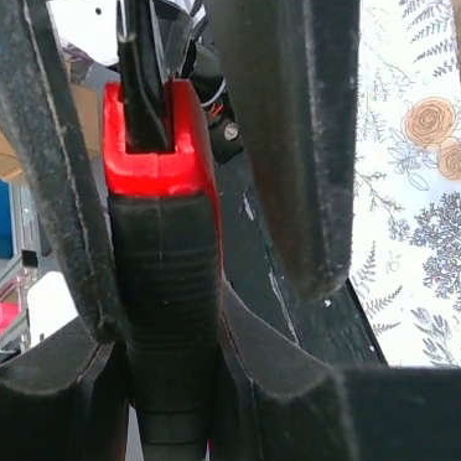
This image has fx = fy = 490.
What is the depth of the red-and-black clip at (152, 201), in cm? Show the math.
Physical size ≈ 1.7 cm
Opposite edges: (108, 207), (216, 194)
Size in the image = √((216 − 108)² + (207 − 194)²) = 109 px
Depth = focal length × physical size ÷ size in the image = 490 × 1.7 ÷ 109 = 7.6 cm
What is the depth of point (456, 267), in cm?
34.5
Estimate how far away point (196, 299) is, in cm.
8.3
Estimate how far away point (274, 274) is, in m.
0.461
